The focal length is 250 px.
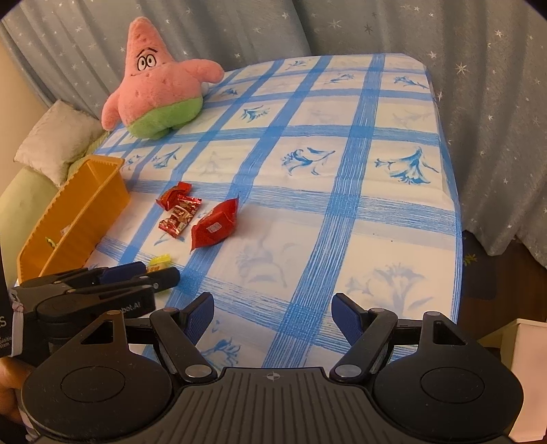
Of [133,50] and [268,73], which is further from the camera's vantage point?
[268,73]

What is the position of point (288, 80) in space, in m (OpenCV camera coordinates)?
(0.028, -0.298, 0.423)

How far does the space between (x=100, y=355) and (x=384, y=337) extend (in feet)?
0.281

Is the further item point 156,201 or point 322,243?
point 156,201

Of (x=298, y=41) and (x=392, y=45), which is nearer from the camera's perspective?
(x=392, y=45)

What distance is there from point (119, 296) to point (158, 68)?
15.71 inches

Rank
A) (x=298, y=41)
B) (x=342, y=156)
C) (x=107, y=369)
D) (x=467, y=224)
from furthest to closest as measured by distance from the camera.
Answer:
(x=467, y=224) → (x=298, y=41) → (x=342, y=156) → (x=107, y=369)

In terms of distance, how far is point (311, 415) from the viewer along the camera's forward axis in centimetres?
4.3

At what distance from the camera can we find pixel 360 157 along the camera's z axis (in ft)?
0.818

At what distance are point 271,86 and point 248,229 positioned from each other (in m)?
0.328

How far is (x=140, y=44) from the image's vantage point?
1.033ft

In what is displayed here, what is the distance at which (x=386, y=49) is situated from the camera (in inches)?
16.62

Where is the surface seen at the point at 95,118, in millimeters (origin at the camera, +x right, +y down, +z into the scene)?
(-958, -641, 1025)

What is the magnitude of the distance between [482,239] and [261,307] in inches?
40.28

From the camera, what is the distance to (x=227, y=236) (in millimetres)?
244

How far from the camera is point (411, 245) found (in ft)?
0.601

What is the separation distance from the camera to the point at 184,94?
1.239 ft

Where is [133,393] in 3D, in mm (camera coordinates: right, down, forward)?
(-32, 36, 44)

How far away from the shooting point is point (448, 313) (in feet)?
0.475

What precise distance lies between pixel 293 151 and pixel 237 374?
0.267 meters

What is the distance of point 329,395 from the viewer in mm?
49

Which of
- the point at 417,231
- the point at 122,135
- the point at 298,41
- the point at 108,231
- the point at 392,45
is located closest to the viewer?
the point at 417,231

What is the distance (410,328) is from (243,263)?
0.166 m
